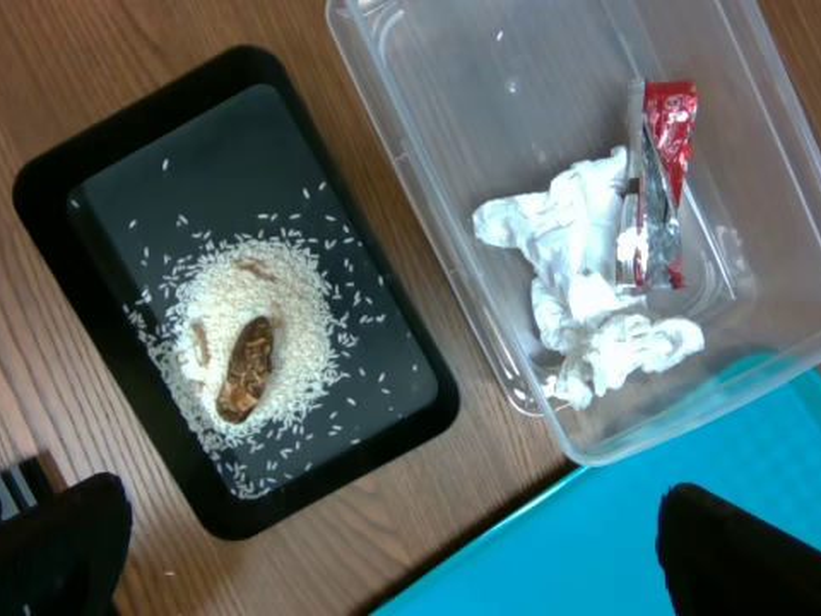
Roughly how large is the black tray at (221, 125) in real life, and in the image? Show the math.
True span ≈ 28.2 cm
Edge pixels: (131, 107), (342, 485)
Span in the image = √((342 - 131)² + (485 - 107)²) = 433 px
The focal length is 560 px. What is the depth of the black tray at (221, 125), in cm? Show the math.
Depth = focal length · true span / span in the image = 560 · 28.2 / 433 = 36.5 cm
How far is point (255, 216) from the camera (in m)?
0.373
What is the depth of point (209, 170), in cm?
37.0
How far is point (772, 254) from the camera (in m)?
0.345
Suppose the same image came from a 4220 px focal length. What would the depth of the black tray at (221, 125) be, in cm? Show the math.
Depth = focal length · true span / span in the image = 4220 · 28.2 / 433 = 274.8 cm
